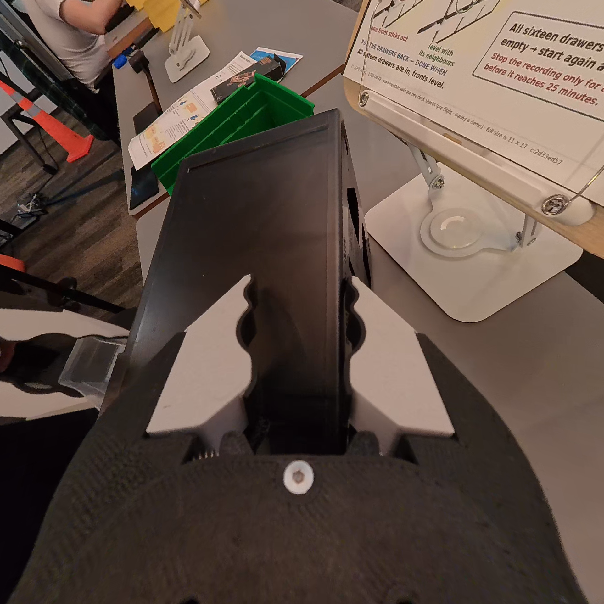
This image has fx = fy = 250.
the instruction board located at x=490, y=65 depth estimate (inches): 7.0
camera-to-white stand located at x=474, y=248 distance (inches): 12.8
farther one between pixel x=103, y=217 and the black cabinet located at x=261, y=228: pixel x=103, y=217
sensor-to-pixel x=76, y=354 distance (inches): 10.1
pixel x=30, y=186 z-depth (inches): 116.9
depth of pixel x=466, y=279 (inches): 12.6
